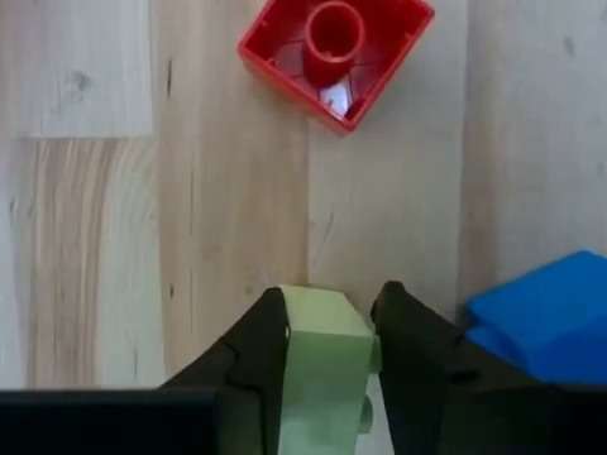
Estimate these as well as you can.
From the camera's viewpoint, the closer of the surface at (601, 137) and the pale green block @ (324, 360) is the pale green block @ (324, 360).
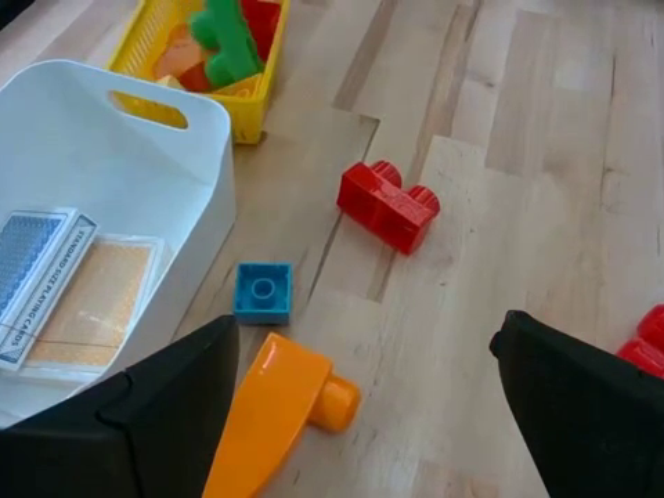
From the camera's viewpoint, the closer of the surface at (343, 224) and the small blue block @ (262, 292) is the small blue block @ (262, 292).
